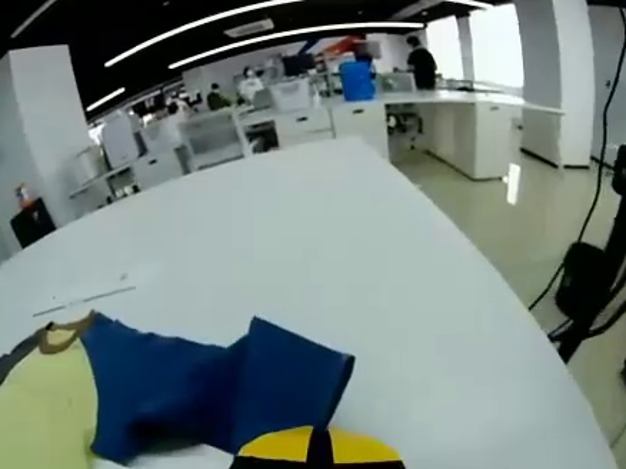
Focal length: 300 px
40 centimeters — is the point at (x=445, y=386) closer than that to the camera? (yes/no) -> Yes
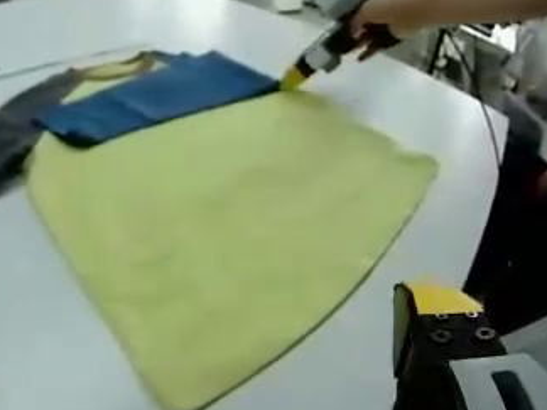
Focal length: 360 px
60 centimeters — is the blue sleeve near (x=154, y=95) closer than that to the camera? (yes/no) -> Yes
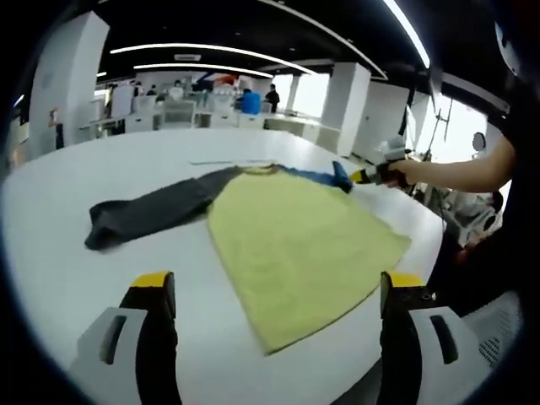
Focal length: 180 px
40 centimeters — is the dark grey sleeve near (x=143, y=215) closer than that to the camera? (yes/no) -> Yes
